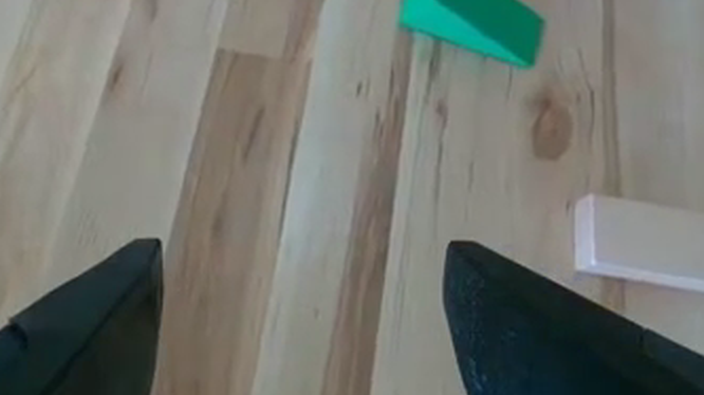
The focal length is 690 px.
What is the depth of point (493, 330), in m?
0.090
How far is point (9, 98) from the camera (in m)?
0.299
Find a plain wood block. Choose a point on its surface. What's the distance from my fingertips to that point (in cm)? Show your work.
Where the fingertips would meet: pixel (315, 275), depth ≈ 11.0 cm
Plain wood block: pixel (662, 246), depth ≈ 27.2 cm
Forward = object depth − fingertip depth = 27.2 − 11.0 = 16.2 cm
Right of the fingertips ≈ 15.4 cm
Down from the fingertips ≈ 1.7 cm
Distance = √(forward² + right² + down²) = √(16.2² + 15.4² + 1.7²) = 22.4 cm
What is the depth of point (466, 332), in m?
0.098
